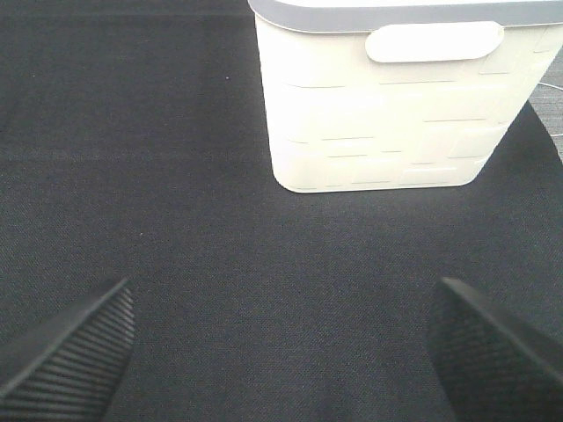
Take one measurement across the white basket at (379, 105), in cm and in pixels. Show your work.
Actual size ≈ 20.9 cm
Opposite edges: (264, 96), (528, 96)
Size in pixels = 528 - 264 = 264 px
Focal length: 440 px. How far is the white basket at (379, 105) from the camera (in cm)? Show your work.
Distance from the camera = focal length · actual size / size in pixels = 440 · 20.9 / 264 = 34.8 cm
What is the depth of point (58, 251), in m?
0.407
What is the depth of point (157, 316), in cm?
36.8
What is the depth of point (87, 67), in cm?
57.7
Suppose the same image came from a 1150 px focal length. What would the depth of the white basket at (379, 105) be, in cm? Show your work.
Distance from the camera = focal length · actual size / size in pixels = 1150 · 20.9 / 264 = 91.0 cm
